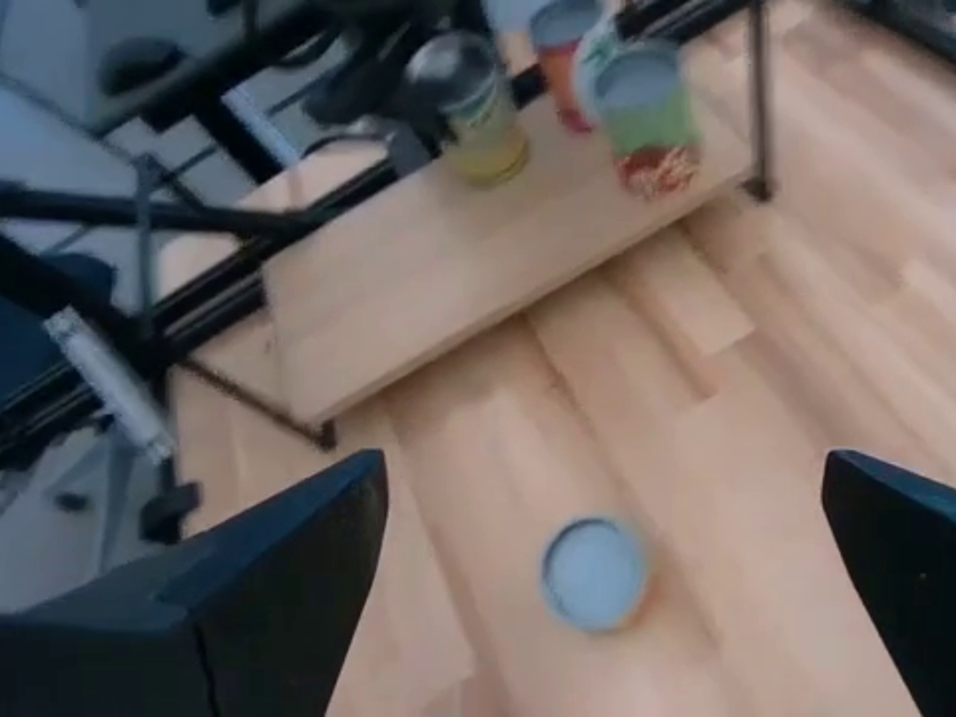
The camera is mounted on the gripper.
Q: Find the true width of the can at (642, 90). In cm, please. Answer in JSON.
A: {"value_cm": 5.8}
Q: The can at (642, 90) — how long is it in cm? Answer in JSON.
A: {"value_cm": 10.2}
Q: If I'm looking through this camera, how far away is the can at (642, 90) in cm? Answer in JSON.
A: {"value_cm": 42.0}
